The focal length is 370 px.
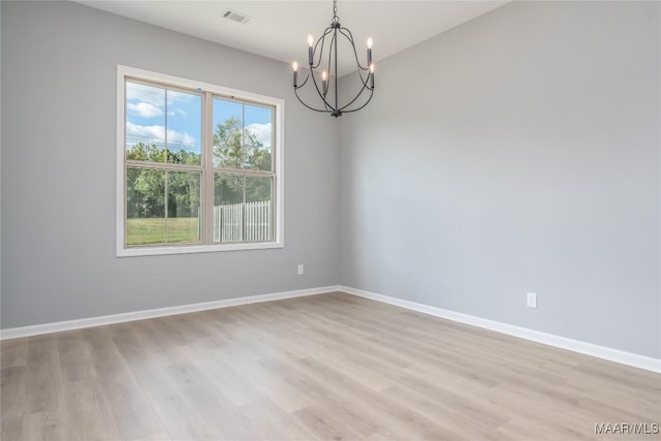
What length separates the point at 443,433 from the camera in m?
1.87

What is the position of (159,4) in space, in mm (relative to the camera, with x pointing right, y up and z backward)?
(-1634, 2064, -3545)

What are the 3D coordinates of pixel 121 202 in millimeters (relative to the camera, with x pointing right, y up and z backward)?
(-2123, 178, -3764)

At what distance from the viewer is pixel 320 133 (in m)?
5.30

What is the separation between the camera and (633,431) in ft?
6.29

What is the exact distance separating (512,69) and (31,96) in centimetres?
439

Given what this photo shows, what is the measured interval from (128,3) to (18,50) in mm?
1035

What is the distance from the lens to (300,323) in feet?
12.4

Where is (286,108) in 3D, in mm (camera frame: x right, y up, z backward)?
(-586, 1490, -4953)

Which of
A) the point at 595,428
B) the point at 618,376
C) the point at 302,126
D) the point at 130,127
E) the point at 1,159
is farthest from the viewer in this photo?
the point at 302,126

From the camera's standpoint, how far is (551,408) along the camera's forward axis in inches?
83.3

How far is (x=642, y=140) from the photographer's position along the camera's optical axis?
2705 millimetres

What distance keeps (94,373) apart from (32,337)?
126 cm

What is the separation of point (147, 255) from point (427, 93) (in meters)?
3.56

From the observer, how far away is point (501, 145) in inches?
140

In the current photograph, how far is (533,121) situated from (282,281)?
3.39 m

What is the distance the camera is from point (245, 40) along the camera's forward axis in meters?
4.29

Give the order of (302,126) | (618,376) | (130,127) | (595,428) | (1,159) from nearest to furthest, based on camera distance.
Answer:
(595,428), (618,376), (1,159), (130,127), (302,126)

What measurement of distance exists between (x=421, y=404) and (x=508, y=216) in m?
2.09

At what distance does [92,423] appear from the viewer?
6.35 ft

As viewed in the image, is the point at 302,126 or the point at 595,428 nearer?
the point at 595,428

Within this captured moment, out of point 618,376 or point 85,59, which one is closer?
point 618,376

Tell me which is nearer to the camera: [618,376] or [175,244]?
[618,376]
